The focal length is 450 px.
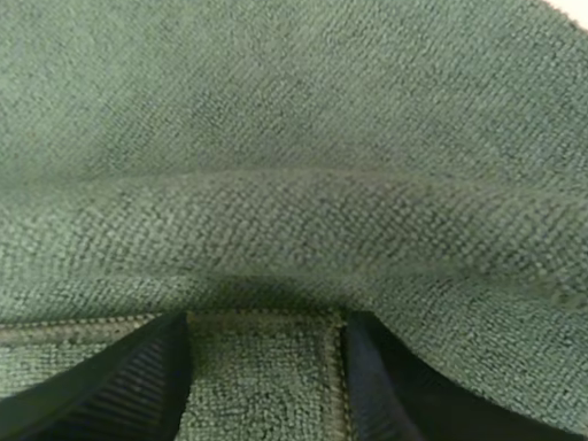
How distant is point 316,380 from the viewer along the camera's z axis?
0.407 feet

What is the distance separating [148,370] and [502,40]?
132 mm

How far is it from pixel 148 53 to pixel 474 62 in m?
0.100

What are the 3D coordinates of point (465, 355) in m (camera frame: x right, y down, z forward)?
(0.048, 0.038, 0.123)

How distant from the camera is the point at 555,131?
0.409 feet

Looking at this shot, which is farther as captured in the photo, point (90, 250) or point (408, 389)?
point (90, 250)

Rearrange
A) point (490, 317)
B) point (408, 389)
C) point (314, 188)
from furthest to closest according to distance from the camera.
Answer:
point (490, 317) > point (314, 188) > point (408, 389)

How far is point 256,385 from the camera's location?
0.413 ft

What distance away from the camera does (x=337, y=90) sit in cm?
13.5

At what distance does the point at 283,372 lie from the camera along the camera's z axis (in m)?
0.125

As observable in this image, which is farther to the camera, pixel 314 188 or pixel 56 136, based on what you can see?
pixel 56 136

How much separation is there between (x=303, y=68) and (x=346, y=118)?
21 mm

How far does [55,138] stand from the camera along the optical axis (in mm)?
140

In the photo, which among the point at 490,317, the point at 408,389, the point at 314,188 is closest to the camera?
the point at 408,389

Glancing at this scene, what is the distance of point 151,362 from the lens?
9.6 cm

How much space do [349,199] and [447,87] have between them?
0.057 m

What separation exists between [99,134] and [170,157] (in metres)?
0.024

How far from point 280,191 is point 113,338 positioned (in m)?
0.070

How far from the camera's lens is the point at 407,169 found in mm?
130

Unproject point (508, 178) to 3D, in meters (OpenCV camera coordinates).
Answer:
(0.062, -0.012, 0.126)

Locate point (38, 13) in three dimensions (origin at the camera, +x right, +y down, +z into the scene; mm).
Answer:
(-82, -67, 146)

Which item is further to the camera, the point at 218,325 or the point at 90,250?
the point at 218,325

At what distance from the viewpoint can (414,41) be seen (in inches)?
5.27
